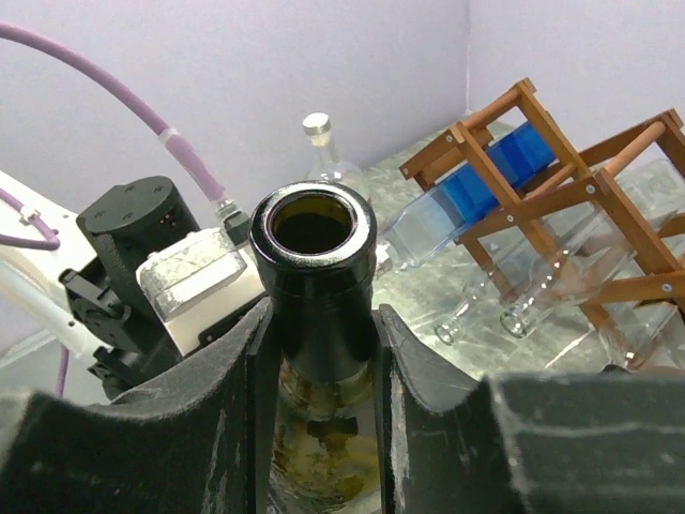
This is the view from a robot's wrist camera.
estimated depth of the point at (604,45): 67.6 cm
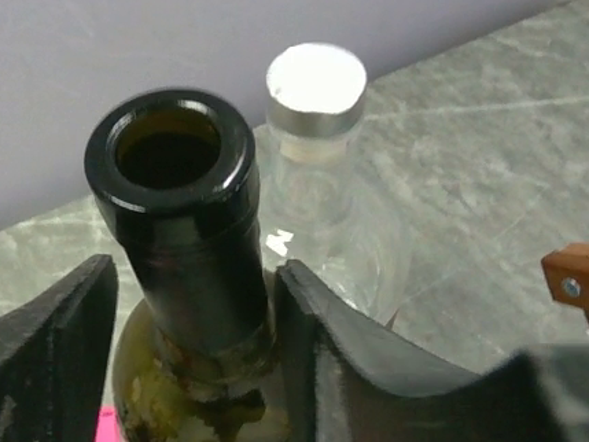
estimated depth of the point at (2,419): 7.1 cm
